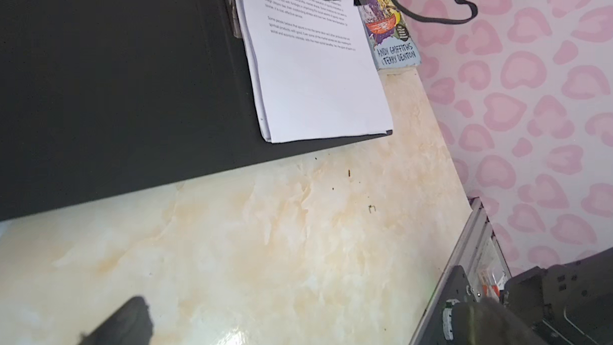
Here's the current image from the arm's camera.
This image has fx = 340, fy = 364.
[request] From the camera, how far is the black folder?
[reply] roughly 202 mm
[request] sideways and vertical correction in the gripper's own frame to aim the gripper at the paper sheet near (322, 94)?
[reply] 20 mm to the right, 57 mm down
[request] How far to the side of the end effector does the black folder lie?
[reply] 155 mm to the left
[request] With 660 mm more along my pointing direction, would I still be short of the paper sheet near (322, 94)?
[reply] nope
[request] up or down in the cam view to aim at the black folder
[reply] up
